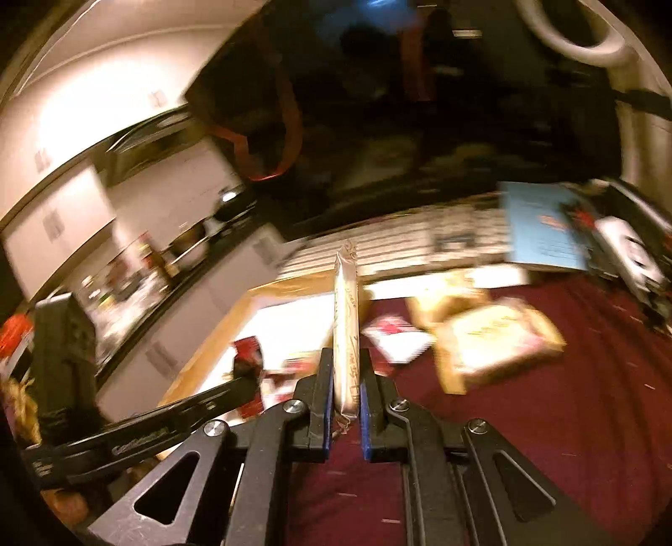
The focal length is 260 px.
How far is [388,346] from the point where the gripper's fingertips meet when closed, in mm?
125

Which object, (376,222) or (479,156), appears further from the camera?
(376,222)

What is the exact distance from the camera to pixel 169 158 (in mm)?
1316

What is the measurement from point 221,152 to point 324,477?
0.561 metres

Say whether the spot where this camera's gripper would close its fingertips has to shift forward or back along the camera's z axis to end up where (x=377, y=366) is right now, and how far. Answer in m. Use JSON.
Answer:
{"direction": "forward", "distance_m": 0.102}

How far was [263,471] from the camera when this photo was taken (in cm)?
5.1

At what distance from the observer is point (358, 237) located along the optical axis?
1.405ft

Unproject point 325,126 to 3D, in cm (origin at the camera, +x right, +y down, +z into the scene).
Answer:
(-2.6, -25.5, 34.8)

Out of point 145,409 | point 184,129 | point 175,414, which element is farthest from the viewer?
point 184,129

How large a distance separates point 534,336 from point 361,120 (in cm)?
35.2

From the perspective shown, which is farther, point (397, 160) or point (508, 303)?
point (397, 160)

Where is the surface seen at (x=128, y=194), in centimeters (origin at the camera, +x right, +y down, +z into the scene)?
(-132.0, -58.2, 110.8)

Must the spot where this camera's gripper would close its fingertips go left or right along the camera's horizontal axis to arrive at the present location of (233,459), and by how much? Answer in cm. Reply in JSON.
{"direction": "left", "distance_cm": 3.5}

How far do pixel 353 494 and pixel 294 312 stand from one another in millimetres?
289

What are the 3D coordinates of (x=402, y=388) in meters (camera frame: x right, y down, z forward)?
(0.053, 0.087, 0.210)

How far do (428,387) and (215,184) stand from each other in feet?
6.351

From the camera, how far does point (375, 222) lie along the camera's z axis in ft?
1.432

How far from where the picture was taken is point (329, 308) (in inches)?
14.18

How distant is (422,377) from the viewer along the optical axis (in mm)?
210

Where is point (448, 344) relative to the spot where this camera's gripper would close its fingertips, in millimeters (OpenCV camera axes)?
(87, 10, 70)

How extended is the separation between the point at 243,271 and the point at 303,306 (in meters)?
0.946

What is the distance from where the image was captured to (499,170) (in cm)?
29.9

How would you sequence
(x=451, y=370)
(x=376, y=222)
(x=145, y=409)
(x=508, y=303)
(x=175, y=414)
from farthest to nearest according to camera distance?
(x=145, y=409) → (x=376, y=222) → (x=508, y=303) → (x=451, y=370) → (x=175, y=414)

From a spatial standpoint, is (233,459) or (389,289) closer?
(233,459)

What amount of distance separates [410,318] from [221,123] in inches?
18.35

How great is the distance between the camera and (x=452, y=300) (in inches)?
9.23

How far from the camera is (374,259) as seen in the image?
371mm
